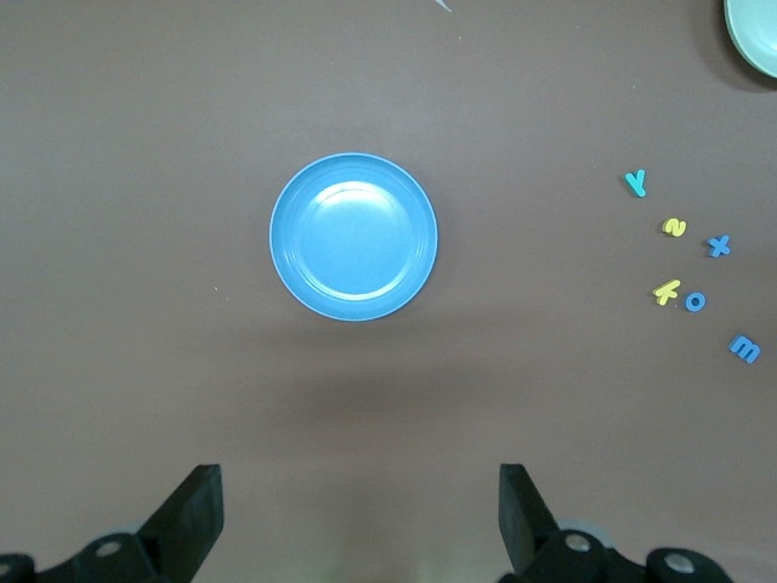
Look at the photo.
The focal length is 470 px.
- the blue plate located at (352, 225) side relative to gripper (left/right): Left
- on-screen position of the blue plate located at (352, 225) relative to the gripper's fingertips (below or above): Above
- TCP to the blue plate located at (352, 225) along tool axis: 0.415 meters
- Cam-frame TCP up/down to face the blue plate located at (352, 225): Up
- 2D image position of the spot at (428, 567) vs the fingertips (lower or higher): Lower
